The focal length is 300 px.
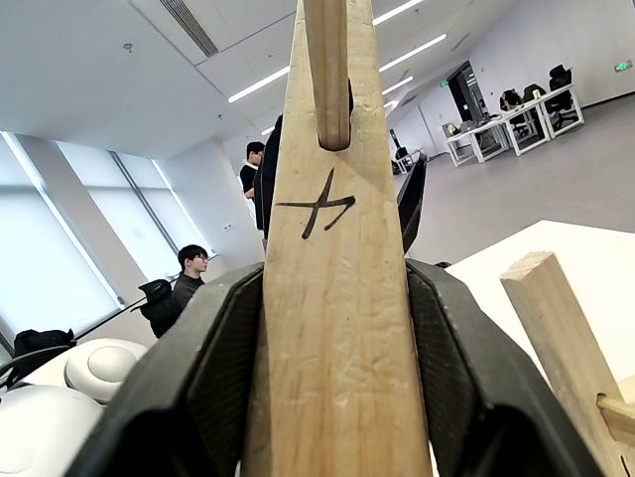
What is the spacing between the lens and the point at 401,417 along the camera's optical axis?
68 millimetres

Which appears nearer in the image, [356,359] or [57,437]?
[356,359]

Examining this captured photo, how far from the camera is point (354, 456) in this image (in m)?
0.065

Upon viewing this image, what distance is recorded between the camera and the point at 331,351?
0.247 feet

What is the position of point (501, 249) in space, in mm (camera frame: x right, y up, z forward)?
(419, 7, 734)

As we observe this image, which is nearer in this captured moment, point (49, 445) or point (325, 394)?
point (325, 394)

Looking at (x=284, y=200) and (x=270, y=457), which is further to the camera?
(x=284, y=200)

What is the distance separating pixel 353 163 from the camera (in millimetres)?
99

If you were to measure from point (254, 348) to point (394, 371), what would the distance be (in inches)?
1.39

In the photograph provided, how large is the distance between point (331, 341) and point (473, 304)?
0.113 feet

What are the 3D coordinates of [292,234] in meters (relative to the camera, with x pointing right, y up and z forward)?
(-0.011, 0.006, 0.090)

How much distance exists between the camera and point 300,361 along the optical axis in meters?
0.075

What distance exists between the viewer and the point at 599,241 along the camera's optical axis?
567 mm

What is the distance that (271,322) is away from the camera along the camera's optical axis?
79 mm

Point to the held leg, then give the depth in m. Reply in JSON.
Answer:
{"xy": [338, 298], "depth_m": 0.081}

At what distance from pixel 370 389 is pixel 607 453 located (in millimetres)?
219

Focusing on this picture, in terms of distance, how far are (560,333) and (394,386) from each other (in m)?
0.177

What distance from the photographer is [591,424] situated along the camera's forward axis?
186mm
